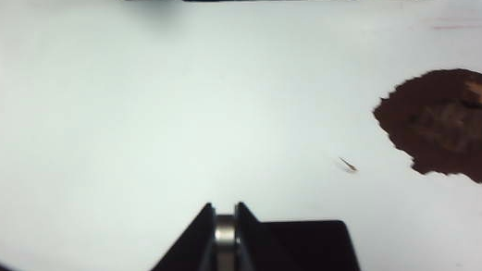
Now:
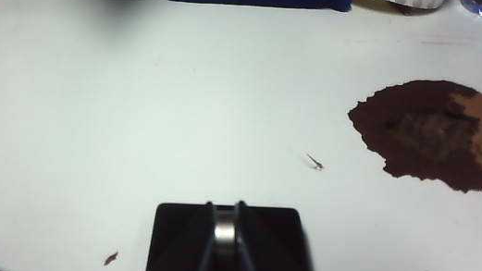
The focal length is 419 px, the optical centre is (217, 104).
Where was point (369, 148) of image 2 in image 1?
[396, 147]
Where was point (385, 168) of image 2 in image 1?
[413, 167]
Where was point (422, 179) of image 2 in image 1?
[446, 175]
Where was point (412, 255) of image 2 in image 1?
[443, 250]
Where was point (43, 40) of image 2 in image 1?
[70, 55]
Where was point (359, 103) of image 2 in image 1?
[382, 100]
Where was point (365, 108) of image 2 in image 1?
[388, 105]
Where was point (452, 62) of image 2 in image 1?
[465, 47]
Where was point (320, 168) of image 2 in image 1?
[353, 171]
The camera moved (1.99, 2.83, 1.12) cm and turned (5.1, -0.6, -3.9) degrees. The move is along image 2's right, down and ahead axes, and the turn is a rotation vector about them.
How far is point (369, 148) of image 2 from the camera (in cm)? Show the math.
In image 1: (396, 147)
Lens distortion: small
Without the rotation = (396, 147) rotated by (-5.1, 0.6, 3.9) degrees = (399, 198)
Disparity in y = 198 - 148 = 50 px
Pixels from centre = 198 - 104 = 94 px
Depth = (focal length * move down - pixels from centre * move ahead) / disparity = (419 * 2.83 - 94 * 1.12) / 50 = (1185.77 - 105.28) / 50 = 1080.49 / 50 = 21.6 cm
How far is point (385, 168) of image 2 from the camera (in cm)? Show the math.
In image 1: (413, 167)
Lens distortion: small
Without the rotation = (413, 167) rotated by (-5.1, 0.6, 3.9) degrees = (416, 220)
Disparity in y = 220 - 168 = 52 px
Pixels from centre = 220 - 104 = 116 px
Depth = (focal length * move down - pixels from centre * move ahead) / disparity = (419 * 2.83 - 116 * 1.12) / 52 = (1185.77 - 129.92) / 52 = 1055.85 / 52 = 20.3 cm
